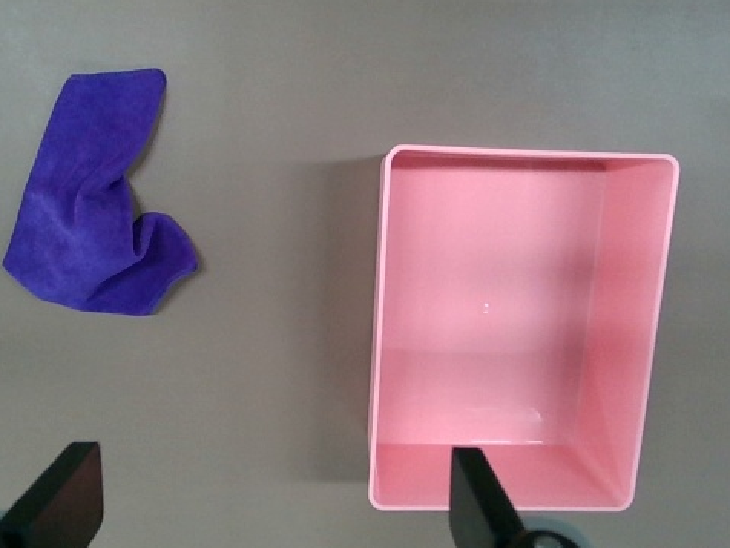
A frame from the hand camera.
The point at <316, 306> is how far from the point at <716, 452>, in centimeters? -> 46.5
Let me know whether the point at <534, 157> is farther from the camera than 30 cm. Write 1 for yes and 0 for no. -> 1
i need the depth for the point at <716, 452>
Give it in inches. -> 26.7
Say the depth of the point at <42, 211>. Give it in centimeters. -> 53.3
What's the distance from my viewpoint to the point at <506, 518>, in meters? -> 0.120
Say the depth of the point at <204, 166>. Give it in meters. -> 0.553
